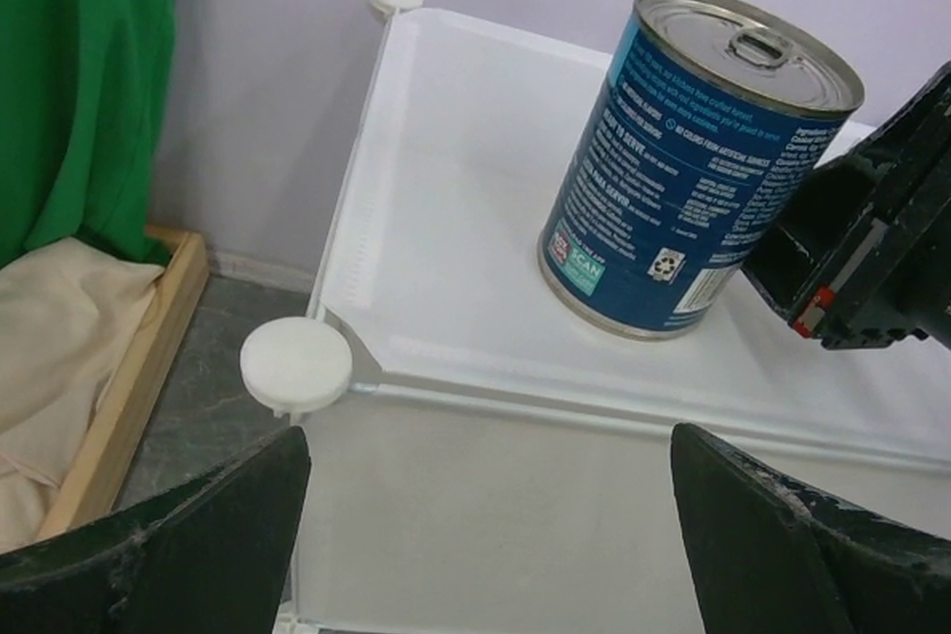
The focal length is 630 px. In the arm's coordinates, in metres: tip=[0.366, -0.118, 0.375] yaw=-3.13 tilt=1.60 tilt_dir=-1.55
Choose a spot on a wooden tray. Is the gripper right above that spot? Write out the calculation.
Wooden tray: pixel (90, 489)
Going straight down, the gripper lands at: (445, 533)
Offset right in the picture ~ -0.204 m
Offset up in the picture ~ 0.130 m
Picture right, in the arm's axes = (cos(yaw), sin(yaw)) = (cos(-3.13), sin(-3.13)) = (-1.000, -0.012)
Picture up, in the arm's axes = (-sin(yaw), cos(yaw)) = (0.012, -1.000)
Move = offset right * picture right + offset up * picture up = -0.204 * (-1.000, -0.012) + 0.130 * (0.012, -1.000) = (0.206, -0.128) m
Target = tip + move = (0.366, -0.118) + (0.206, -0.128) = (0.572, -0.246) m
Length of the move = sqrt(0.206**2 + (-0.128)**2) = 0.243 m
Lined up (within 0.02 m)? 0.243 >= 0.02, so no
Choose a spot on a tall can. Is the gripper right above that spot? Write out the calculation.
Tall can: pixel (722, 103)
Going straight down, the gripper lands at: (445, 533)
Offset right in the picture ~ 0.063 m
Offset up in the picture ~ 0.104 m
Picture right, in the arm's axes = (cos(yaw), sin(yaw)) = (cos(-3.13), sin(-3.13)) = (-1.000, -0.012)
Picture up, in the arm's axes = (-sin(yaw), cos(yaw)) = (0.012, -1.000)
Move = offset right * picture right + offset up * picture up = 0.063 * (-1.000, -0.012) + 0.104 * (0.012, -1.000) = (-0.062, -0.105) m
Target = tip + move = (0.366, -0.118) + (-0.062, -0.105) = (0.304, -0.223) m
Length of the move = sqrt((-0.062)**2 + (-0.105)**2) = 0.122 m
Lined up (within 0.02 m)? 0.122 >= 0.02, so no
